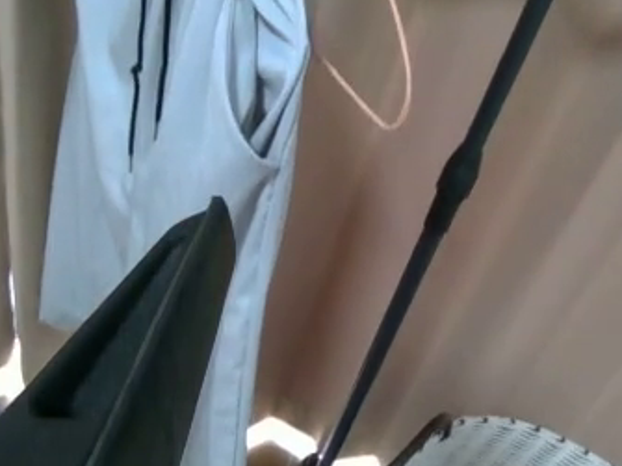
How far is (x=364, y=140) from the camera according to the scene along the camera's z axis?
813 millimetres

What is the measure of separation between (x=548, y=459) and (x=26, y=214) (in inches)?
32.06

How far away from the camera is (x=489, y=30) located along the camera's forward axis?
0.683 m

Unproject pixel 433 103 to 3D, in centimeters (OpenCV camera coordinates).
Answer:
(15.4, -16.3, 75.1)

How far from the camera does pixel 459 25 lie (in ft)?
2.264

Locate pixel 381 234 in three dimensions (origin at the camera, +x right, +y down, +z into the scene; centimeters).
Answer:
(10.6, 0.3, 89.4)

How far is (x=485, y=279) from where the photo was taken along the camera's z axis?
3.002 ft

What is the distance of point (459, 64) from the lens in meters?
0.715

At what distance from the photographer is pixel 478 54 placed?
0.702m

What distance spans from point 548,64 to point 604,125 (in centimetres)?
11.8

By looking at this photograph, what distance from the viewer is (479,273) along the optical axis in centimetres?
91.1

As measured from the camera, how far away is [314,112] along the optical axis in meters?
0.809

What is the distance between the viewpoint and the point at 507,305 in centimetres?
94.2

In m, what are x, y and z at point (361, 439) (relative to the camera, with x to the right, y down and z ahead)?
(0.104, 0.425, 1.235)
